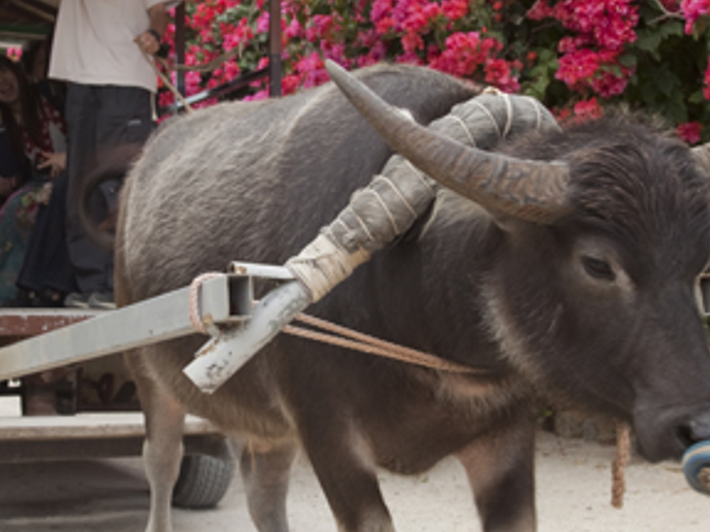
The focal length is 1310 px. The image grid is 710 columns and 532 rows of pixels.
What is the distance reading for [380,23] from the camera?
279 inches

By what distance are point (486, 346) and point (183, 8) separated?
476 centimetres

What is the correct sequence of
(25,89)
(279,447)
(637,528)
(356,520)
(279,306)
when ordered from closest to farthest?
(279,306) < (356,520) < (279,447) < (637,528) < (25,89)

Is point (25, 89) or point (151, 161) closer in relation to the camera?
point (151, 161)

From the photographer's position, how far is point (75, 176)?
594 cm

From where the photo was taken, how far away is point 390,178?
307 centimetres

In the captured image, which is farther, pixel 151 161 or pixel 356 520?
pixel 151 161

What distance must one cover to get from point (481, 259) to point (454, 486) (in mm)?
4231

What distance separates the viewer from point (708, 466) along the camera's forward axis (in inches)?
100.0

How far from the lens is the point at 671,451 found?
2.64 m

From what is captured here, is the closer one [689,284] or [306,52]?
[689,284]

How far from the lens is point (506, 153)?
10.1 feet

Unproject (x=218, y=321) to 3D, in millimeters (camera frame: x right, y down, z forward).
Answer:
(-291, 118, 2766)

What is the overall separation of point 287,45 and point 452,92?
14.9ft

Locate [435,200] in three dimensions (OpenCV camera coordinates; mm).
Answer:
(189, -156, 3126)

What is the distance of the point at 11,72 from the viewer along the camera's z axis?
7.44 meters

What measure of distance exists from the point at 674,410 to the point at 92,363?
3390 mm

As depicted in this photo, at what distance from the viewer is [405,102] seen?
3.42 metres

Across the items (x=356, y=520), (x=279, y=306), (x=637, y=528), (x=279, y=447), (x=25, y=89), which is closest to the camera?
(x=279, y=306)

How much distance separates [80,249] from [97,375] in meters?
0.59

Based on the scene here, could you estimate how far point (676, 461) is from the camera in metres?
2.67

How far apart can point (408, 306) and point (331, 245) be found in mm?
337

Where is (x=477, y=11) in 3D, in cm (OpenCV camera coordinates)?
(61, -129, 663)
